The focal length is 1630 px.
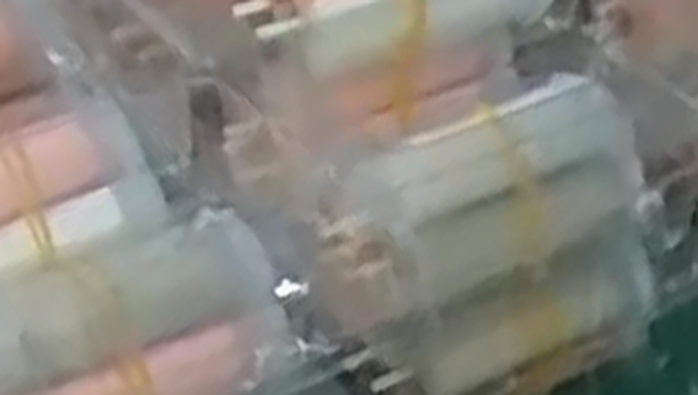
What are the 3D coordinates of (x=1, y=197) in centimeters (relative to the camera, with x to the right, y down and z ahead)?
(-6.8, 0.0, 32.6)

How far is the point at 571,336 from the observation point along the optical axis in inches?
13.71

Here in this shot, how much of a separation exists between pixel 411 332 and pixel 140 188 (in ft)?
0.204

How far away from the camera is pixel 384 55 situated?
0.346m

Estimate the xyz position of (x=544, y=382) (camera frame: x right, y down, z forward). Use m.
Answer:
(0.043, 0.040, 0.355)

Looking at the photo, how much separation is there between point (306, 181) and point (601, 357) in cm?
7.6

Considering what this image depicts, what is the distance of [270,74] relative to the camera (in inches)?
13.54

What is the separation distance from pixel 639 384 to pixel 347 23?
105mm

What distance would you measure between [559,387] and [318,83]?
0.282ft

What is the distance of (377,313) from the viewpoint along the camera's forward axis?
0.328 metres

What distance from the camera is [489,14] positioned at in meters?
0.352

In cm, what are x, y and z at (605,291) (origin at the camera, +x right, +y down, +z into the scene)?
(5.5, 2.0, 34.5)

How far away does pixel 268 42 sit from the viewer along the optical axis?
0.347m

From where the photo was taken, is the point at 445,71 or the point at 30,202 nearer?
the point at 30,202

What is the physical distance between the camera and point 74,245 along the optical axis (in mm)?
317

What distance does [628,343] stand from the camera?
1.187ft

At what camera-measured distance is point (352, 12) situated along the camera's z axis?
33.5 centimetres

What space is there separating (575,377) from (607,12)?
3.70 inches

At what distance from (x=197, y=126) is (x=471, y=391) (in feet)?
0.266
